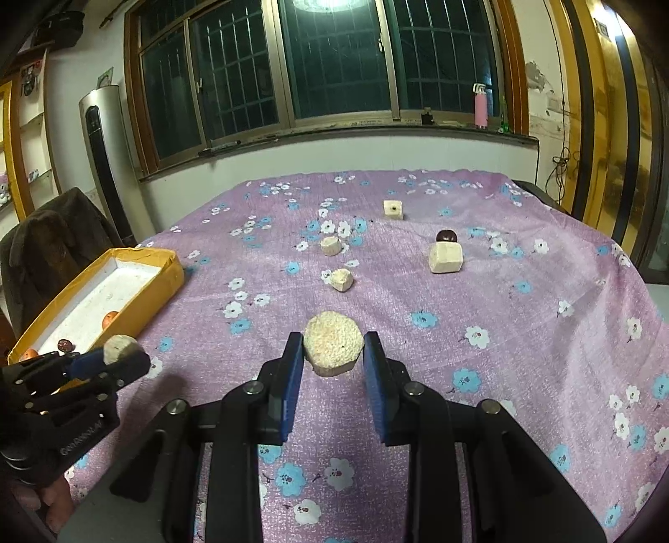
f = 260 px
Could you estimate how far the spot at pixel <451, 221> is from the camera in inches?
14.1

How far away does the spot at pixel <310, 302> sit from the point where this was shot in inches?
9.9

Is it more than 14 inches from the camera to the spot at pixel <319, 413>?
no

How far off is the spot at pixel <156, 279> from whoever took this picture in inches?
10.2

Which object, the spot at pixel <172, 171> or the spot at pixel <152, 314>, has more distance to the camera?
spot at pixel <172, 171>

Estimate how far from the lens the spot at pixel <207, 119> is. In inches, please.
55.4

